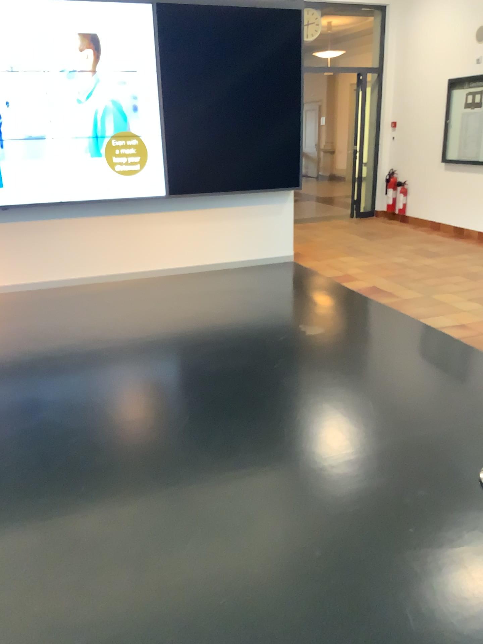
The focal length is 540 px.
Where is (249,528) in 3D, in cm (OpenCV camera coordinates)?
(3, 85, 215)

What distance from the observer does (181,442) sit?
2.76 metres

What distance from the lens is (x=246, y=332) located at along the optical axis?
4.26 m

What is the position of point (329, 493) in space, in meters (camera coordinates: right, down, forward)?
(0.39, 0.78, 2.35)

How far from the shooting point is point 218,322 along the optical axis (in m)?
4.51

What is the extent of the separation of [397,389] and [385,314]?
1.41 metres

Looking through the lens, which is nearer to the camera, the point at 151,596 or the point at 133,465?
the point at 151,596

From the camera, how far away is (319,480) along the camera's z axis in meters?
2.44

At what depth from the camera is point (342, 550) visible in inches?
79.6

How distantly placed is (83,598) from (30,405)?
5.24 feet

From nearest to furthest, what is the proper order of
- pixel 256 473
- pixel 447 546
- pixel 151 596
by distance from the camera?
pixel 151 596
pixel 447 546
pixel 256 473

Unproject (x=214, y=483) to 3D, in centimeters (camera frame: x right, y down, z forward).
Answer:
(-12, 76, 243)

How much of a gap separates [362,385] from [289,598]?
5.58 feet

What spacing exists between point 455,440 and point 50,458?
79.8 inches

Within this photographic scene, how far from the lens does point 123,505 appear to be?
2.30 metres

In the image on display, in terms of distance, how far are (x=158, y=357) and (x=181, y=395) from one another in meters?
0.63

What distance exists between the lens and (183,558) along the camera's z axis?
6.59ft

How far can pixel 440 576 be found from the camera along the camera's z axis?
6.25 ft

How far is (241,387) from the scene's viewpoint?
3.34 meters

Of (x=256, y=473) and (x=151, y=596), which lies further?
(x=256, y=473)

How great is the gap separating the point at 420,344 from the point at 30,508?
9.17ft

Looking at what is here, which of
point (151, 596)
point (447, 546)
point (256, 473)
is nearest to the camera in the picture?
point (151, 596)
